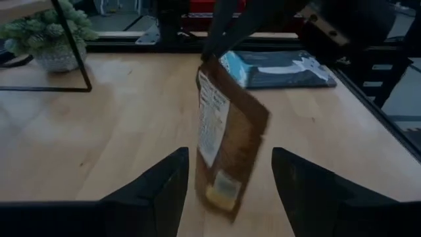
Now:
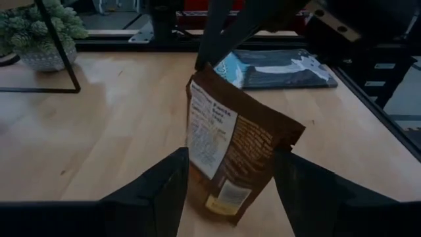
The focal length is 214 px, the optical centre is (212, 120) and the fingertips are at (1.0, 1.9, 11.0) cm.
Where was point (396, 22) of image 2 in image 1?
[379, 29]
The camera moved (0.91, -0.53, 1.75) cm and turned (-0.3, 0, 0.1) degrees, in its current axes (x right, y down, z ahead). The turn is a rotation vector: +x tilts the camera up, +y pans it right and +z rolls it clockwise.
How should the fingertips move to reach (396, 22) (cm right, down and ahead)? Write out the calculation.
Match in image 1: (379, 29)
Lens distortion: too large to triangulate
Depth: about 12.3 cm
Right of the camera: about 10.7 cm
Down from the camera: about -5.8 cm
Offset = (right, down, depth) - fingertips = (10.7, -5.8, 12.3) - (1.0, 1.9, 11.0) = (9.7, -7.7, 1.3) cm
Between the fingers? no
